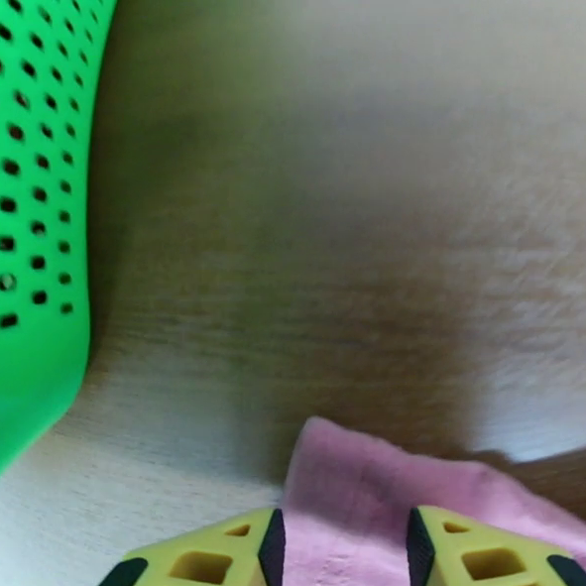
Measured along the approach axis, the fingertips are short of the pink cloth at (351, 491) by 9mm.
